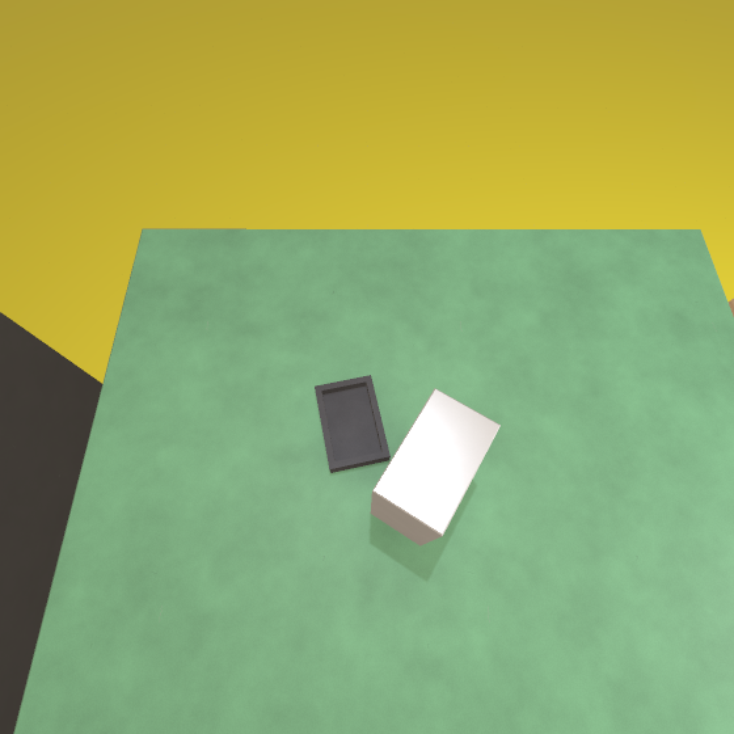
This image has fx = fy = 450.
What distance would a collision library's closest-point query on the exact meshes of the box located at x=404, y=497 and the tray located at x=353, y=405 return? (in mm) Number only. 9
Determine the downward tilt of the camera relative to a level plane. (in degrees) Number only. 66
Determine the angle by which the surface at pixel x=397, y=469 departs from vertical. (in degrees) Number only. 90
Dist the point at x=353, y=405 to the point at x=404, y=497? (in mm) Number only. 145
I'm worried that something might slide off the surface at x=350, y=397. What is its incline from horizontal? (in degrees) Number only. 0
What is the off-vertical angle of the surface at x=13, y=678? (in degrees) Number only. 0
